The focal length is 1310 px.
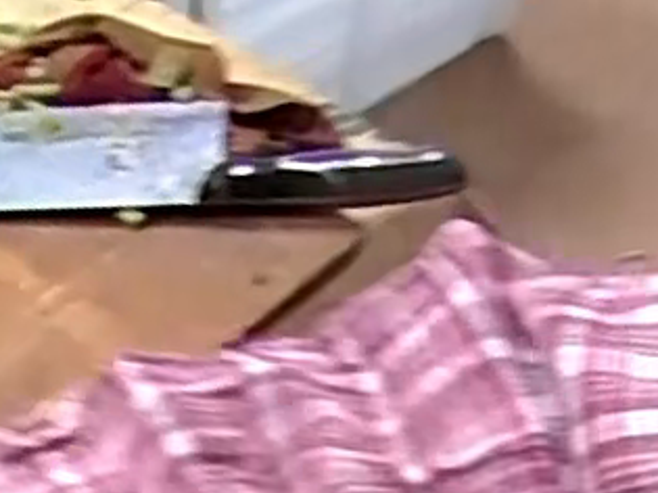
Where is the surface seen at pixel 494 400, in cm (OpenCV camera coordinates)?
(2.6, 2.5, 22.0)

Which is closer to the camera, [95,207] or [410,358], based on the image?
[410,358]

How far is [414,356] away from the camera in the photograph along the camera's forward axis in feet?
0.77

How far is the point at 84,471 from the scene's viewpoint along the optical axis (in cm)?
22.5

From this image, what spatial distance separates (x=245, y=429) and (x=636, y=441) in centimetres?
6.5

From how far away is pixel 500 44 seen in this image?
4.966 ft

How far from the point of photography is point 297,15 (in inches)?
49.99

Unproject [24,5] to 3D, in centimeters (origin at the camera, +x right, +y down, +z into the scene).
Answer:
(-18.3, -14.6, 77.1)

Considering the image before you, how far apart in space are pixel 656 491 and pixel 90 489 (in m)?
0.09

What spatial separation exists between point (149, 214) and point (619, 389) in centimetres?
41.5

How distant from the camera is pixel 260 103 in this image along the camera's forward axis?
67.5cm

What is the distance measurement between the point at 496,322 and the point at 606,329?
0.02 metres

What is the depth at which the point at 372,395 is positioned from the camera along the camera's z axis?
0.24m

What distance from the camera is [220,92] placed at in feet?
2.19

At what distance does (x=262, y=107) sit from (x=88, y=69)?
91 mm

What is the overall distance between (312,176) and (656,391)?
41.7 centimetres

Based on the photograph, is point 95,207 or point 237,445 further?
point 95,207

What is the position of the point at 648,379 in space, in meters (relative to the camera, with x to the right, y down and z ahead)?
(0.047, 0.019, 0.205)

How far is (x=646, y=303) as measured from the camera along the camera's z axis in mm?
223

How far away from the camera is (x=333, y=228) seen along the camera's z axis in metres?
0.61
